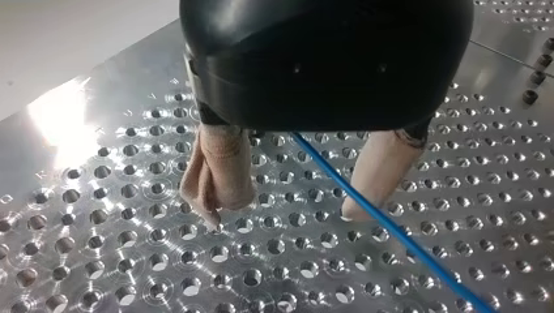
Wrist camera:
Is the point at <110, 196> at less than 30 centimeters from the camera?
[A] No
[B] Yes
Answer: B
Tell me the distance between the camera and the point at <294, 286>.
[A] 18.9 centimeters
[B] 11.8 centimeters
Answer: A
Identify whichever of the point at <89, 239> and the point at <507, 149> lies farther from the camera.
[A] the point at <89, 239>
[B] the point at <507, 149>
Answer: B
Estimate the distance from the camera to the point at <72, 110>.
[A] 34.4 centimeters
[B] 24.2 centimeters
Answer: B
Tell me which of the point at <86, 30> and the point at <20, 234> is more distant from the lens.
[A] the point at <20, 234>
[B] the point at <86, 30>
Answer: B
